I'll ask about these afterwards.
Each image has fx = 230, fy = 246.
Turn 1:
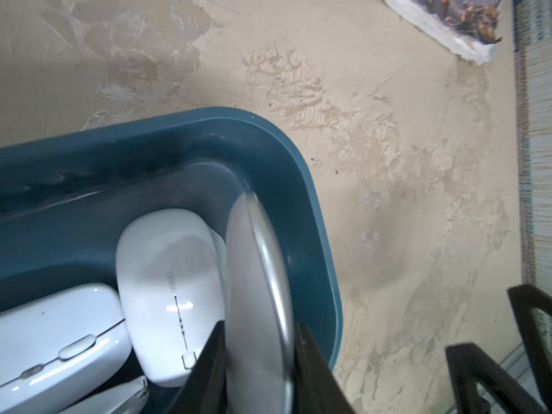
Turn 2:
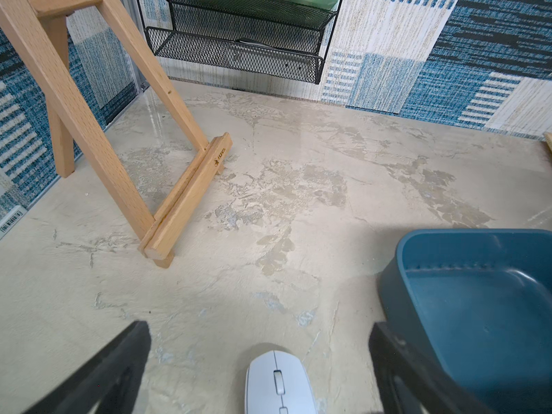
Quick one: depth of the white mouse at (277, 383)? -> Roughly 190 mm.
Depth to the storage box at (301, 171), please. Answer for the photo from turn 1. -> Roughly 120 mm.
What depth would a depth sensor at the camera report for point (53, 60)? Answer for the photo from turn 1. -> Roughly 117 mm.
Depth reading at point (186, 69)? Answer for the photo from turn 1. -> Roughly 148 mm.
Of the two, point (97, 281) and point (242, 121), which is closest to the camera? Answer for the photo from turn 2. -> Point (97, 281).
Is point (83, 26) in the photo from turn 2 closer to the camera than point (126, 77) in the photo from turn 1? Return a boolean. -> False
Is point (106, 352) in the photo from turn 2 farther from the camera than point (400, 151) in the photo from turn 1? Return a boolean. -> False
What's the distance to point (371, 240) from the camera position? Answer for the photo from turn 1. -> Roughly 238 mm.
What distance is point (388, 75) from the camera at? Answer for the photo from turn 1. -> Roughly 234 mm.
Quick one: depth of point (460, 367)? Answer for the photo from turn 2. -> Roughly 234 mm.
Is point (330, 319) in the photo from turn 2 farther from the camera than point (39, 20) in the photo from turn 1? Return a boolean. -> True
